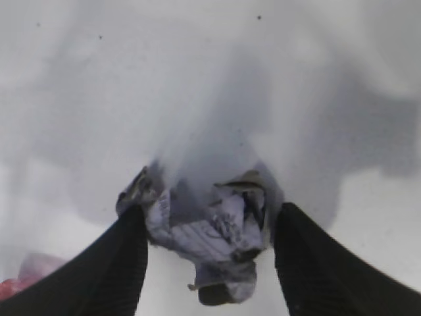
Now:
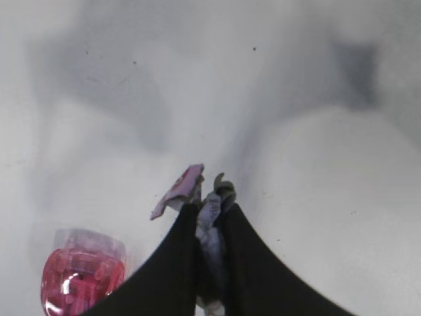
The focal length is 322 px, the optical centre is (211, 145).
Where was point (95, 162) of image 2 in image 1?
[42, 168]
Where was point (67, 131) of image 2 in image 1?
[3, 127]
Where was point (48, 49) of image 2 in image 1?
out of view
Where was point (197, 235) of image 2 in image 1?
on the gripper
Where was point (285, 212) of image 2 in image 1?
hidden
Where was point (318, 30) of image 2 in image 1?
out of view
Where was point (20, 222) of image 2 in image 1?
out of view
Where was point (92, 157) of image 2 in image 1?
[37, 160]
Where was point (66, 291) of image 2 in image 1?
out of view
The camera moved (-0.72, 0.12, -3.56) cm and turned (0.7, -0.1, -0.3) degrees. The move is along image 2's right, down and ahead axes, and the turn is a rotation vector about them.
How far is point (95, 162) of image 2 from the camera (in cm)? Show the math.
In image 1: (42, 168)
Lens distortion: small
Corrected for the turn = (42, 168) rotated by (-0.7, 0.1, 0.3) degrees = (42, 171)
Shift in x = 42 - 95 = -53 px
Pixels from centre = 42 - 211 = -169 px
Depth = (focal length * move right - pixels from centre * move ahead) / shift = (322 * (-0.72) - (-169) * (-3.56)) / (-53) = (-231.84 - 601.64) / (-53) = -833.48 / (-53) = 15.7 cm
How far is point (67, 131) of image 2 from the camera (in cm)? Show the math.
In image 1: (3, 127)
Lens distortion: small
Corrected for the turn = (3, 127) rotated by (-0.7, 0.1, 0.3) degrees = (4, 130)
Shift in x = 4 - 67 = -63 px
Pixels from centre = 4 - 211 = -207 px
Depth = (focal length * move right - pixels from centre * move ahead) / shift = (322 * (-0.72) - (-207) * (-3.56)) / (-63) = (-231.84 - 736.92) / (-63) = -968.76 / (-63) = 15.4 cm
